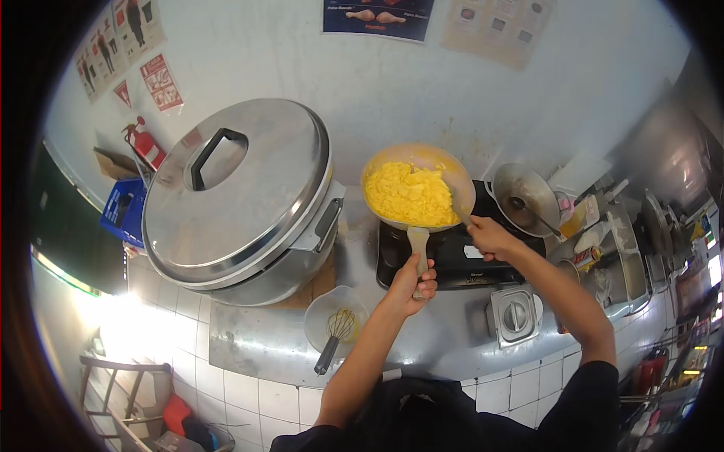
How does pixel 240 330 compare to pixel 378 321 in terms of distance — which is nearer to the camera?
pixel 378 321

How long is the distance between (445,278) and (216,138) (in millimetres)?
758

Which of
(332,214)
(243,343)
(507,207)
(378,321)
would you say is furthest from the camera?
(507,207)

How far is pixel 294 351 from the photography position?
1.862ft

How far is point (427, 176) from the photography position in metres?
0.626

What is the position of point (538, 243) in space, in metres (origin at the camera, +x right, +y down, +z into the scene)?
(0.531, 0.067, 0.688)

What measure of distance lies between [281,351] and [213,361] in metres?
0.280

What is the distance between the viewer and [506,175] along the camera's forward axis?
695mm

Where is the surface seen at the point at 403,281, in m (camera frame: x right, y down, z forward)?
(0.027, 0.102, 0.402)

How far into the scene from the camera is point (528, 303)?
0.599 metres

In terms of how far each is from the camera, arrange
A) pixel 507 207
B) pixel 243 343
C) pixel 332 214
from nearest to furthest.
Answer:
pixel 332 214
pixel 243 343
pixel 507 207

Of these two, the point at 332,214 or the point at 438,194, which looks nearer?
the point at 332,214

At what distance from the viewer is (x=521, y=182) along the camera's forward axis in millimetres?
727

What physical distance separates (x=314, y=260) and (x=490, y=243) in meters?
0.410

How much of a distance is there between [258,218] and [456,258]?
67.3 cm

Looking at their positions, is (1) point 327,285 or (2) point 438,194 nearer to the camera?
(2) point 438,194

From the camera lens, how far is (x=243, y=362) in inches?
20.44

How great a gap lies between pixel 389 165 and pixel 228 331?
744 millimetres

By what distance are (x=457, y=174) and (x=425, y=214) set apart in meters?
0.185

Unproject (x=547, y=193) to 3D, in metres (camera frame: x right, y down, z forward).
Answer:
(0.555, -0.108, 0.662)

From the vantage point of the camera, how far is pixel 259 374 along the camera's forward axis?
0.513 meters

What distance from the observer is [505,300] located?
601mm

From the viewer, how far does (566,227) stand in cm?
77.1
